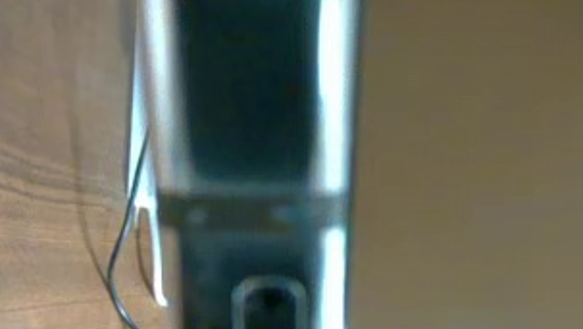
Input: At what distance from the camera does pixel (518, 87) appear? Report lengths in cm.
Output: 91.1 centimetres
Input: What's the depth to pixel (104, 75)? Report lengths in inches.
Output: 20.0 inches
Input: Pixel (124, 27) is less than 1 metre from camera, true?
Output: Yes
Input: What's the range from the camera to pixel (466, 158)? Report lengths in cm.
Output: 91.1 centimetres
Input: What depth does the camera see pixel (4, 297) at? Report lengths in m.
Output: 0.372 metres
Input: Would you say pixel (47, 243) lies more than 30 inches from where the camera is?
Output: No
